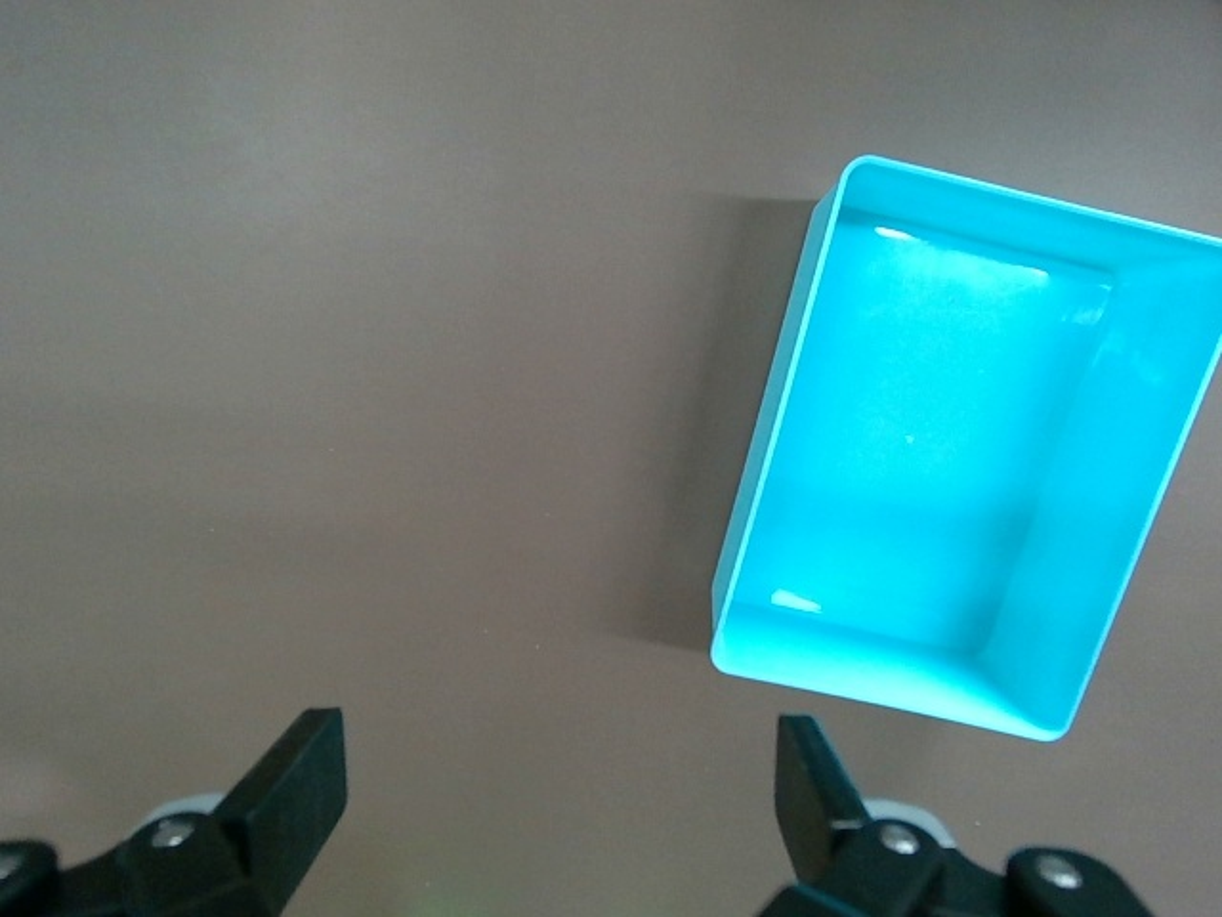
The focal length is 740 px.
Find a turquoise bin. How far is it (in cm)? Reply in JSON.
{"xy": [995, 362], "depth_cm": 52.6}
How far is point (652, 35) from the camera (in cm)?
48.3
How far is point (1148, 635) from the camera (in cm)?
56.6
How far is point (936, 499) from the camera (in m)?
0.550
